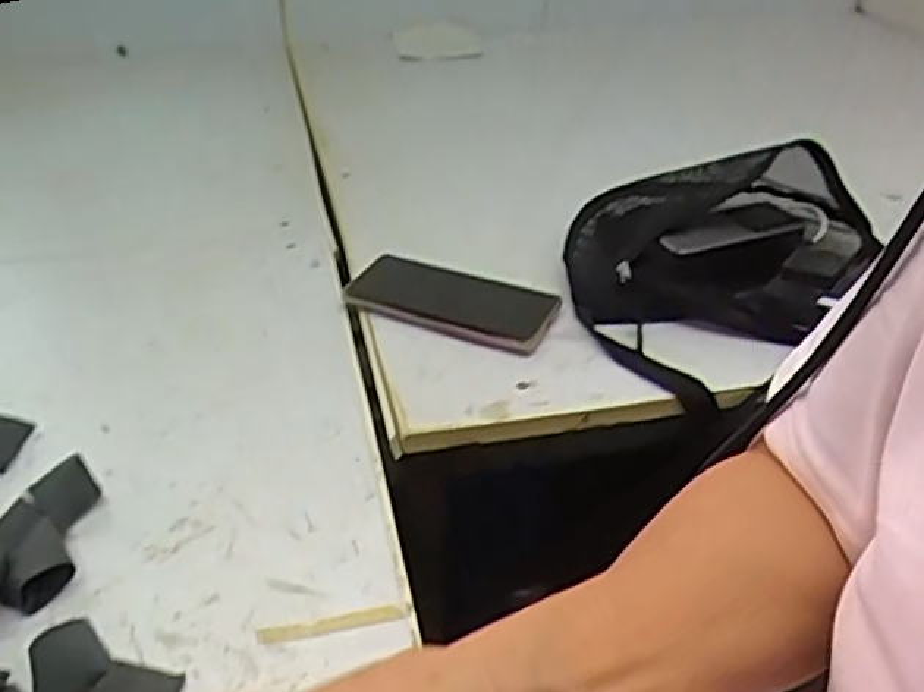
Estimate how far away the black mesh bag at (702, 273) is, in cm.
70.8
